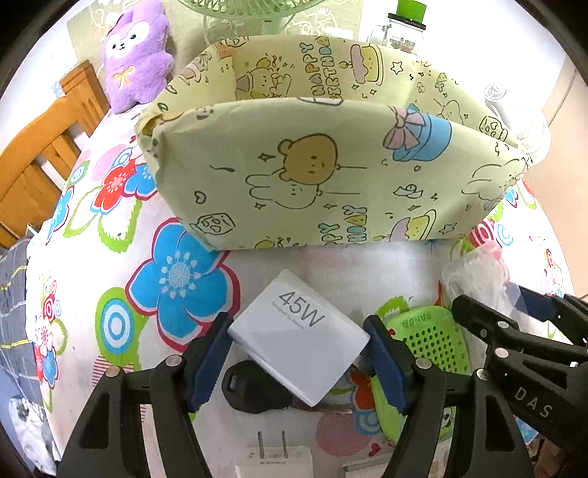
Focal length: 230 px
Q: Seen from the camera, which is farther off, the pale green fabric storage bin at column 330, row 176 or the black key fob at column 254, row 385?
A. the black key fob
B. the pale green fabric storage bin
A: A
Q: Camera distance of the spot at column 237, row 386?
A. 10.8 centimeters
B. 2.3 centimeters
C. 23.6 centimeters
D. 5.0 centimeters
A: A
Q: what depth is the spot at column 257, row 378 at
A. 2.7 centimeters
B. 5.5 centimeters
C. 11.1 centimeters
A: C
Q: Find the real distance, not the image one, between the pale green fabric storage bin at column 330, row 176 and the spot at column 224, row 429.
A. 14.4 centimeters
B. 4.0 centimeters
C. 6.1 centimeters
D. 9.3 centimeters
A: A
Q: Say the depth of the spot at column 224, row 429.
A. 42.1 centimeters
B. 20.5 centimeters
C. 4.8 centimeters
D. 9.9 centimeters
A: D
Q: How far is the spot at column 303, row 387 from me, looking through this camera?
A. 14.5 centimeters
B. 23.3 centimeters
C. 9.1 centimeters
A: C
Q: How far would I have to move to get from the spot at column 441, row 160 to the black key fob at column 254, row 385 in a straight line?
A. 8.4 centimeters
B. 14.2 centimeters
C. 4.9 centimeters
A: B
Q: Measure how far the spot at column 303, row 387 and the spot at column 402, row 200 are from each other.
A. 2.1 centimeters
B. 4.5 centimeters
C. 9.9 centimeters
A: C
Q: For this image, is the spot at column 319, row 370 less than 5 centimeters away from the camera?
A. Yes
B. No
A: B
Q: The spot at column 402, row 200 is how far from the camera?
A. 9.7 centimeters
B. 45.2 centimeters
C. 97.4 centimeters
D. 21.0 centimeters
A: A
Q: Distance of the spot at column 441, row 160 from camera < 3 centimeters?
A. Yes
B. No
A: B
